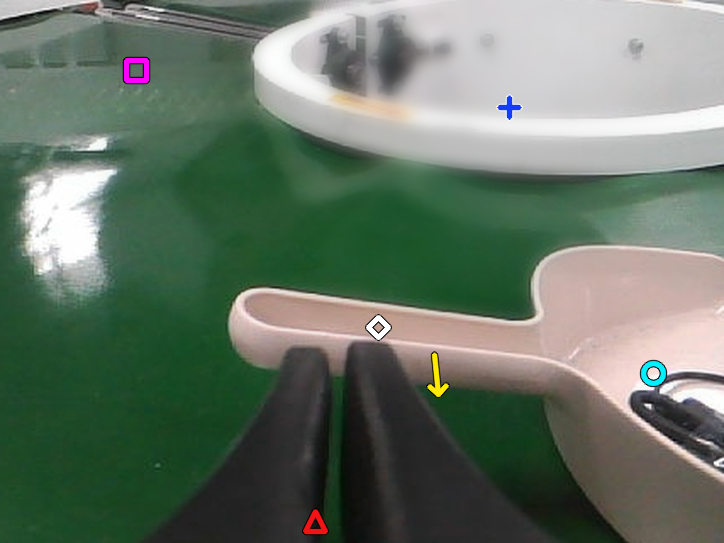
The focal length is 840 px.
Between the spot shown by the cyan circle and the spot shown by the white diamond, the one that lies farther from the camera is the spot shown by the cyan circle.
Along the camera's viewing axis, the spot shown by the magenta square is 941 mm out.
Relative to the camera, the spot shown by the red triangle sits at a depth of 80 mm.
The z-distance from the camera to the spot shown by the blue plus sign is 1172 mm.
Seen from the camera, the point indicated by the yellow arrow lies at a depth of 405 mm.
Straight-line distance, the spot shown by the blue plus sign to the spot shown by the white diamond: 920 mm.
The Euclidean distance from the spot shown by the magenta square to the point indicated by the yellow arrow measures 677 mm.
